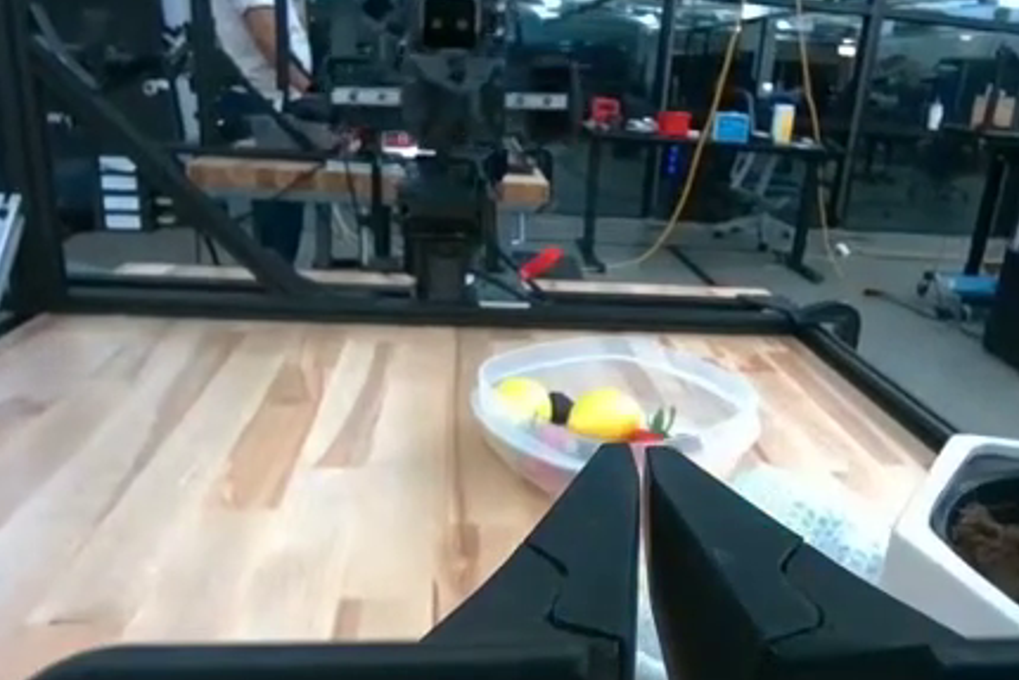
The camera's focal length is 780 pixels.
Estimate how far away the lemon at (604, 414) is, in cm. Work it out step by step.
True size ~ 4.6 cm
Endpoints: (569, 414), (641, 414)
Size in pixels = 641 - 569 = 72 px
Distance from the camera = focal length * true size / size in pixels = 780 * 4.6 / 72 = 49.8 cm
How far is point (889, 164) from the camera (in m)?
4.91
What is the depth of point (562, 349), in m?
0.57
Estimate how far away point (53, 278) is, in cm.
68.2
